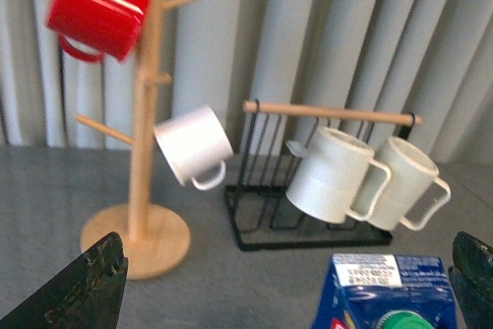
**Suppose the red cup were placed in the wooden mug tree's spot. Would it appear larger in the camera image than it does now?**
No.

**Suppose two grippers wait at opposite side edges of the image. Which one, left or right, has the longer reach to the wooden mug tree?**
Right.

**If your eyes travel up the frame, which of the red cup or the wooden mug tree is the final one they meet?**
The red cup.

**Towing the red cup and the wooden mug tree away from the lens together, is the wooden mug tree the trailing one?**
No.

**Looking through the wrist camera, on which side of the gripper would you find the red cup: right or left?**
Left.

